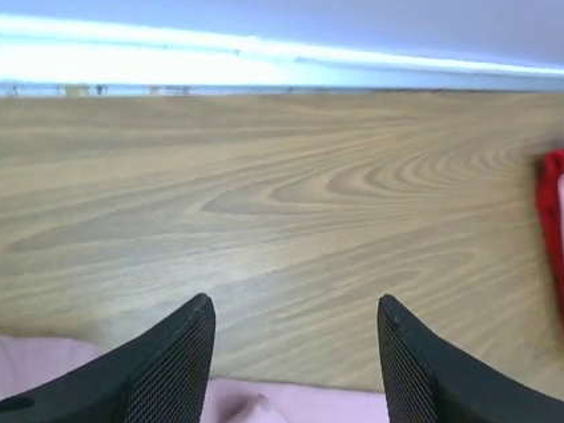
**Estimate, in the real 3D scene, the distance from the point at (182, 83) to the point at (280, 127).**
Roughly 6.6 cm

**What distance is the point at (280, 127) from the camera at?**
Roughly 33.9 cm

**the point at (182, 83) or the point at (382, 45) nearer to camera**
The point at (182, 83)

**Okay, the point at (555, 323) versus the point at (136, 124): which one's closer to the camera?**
The point at (136, 124)

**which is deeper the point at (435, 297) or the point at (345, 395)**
The point at (435, 297)

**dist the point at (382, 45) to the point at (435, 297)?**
Roughly 19.6 cm

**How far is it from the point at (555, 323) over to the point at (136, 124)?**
Roughly 41.7 cm

